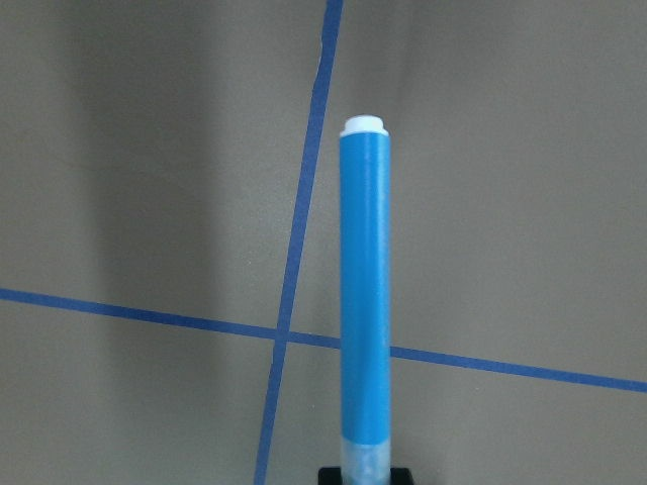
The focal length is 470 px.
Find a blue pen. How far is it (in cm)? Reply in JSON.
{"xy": [365, 143], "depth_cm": 11.8}
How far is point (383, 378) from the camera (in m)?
0.125
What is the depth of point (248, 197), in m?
0.325
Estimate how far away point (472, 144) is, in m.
0.309
